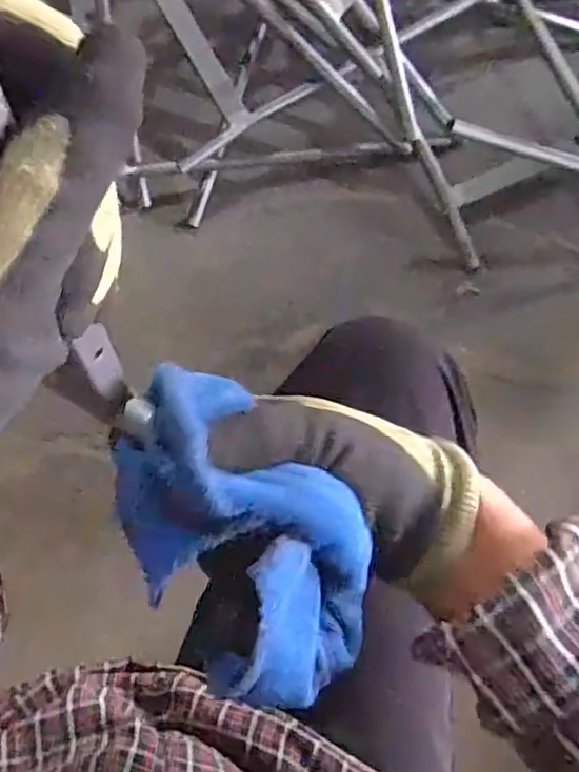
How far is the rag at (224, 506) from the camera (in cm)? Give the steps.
Edge pixels: (233, 380), (233, 700)
True span ≈ 12.6 cm
Apparent span = 700 − 380 = 320 px
Focal length ≈ 700 px
Depth = focal length × true span / apparent span = 700 × 12.6 / 320 = 27.6 cm
